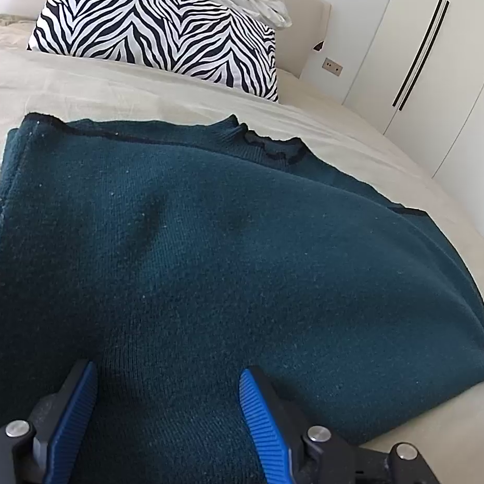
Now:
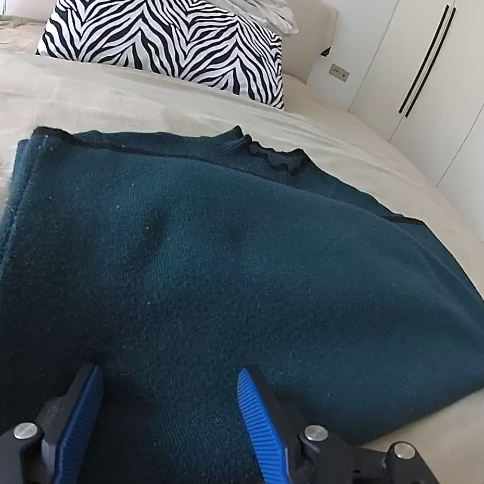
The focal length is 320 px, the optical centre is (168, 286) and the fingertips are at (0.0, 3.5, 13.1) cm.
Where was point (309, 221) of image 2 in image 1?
[311, 208]
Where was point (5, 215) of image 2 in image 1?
out of view
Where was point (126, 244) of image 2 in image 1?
[120, 233]
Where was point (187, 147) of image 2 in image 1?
[182, 134]
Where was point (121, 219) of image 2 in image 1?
[115, 206]
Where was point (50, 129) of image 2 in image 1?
[41, 115]
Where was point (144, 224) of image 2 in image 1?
[139, 210]
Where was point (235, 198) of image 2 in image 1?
[234, 184]
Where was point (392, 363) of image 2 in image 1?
[400, 353]
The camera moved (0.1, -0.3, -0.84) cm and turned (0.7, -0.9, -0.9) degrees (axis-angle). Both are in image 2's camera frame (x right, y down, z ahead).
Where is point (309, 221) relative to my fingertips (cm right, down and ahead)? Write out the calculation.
In image 1: (311, 208)
Lens distortion: too large to triangulate
Estimated depth ≈ 21.1 cm
Right of the camera ≈ 10.2 cm
Down from the camera ≈ -4.7 cm
Offset = (right, down, depth) − fingertips = (10.2, -4.7, 21.1) − (0.0, 3.5, 13.1) = (10.2, -8.2, 8.0) cm
If I closed now, would that point be between the fingertips? no
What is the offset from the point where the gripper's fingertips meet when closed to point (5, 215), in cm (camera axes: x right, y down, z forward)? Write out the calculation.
In image 1: out of view, so can't triangulate
Estimated depth ≈ 14.2 cm
Right of the camera ≈ -8.1 cm
Down from the camera ≈ -3.6 cm
Offset = (right, down, depth) − fingertips = (-8.1, -3.6, 14.2) − (0.0, 3.5, 13.1) = (-8.1, -7.1, 1.1) cm
If I closed now, would that point be between the fingertips? no
